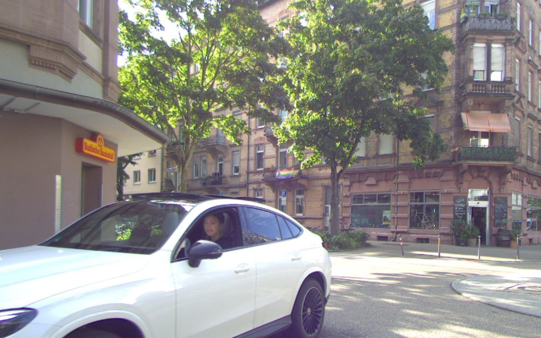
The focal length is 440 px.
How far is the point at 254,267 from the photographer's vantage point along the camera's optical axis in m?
4.08

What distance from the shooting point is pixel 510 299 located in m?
7.11

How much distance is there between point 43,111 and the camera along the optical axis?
7796 mm

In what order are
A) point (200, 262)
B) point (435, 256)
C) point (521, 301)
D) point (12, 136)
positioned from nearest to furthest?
1. point (200, 262)
2. point (521, 301)
3. point (12, 136)
4. point (435, 256)

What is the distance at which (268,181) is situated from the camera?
115 feet

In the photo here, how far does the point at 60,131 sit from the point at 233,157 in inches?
1239

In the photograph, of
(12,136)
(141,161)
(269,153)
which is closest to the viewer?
(12,136)

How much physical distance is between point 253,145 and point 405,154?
14510 millimetres

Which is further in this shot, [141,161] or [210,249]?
[141,161]

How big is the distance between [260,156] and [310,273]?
3168 cm

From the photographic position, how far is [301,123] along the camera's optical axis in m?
22.8

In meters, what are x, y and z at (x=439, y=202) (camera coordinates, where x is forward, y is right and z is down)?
(24.79, 9.74, 1.87)

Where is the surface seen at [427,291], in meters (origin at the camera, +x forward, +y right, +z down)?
(8.02, 2.99, 2.23)

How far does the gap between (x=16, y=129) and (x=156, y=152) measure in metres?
42.8

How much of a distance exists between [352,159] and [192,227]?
22355mm

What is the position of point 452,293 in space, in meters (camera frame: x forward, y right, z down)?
(7.81, 3.37, 2.22)

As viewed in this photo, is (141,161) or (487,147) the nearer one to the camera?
(487,147)

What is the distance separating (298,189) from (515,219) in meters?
17.0

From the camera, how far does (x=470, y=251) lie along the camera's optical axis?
18966 mm

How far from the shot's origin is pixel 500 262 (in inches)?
554

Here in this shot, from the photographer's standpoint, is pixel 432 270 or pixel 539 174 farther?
pixel 539 174

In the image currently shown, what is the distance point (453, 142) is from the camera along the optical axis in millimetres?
24625

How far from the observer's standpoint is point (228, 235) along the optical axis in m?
4.49
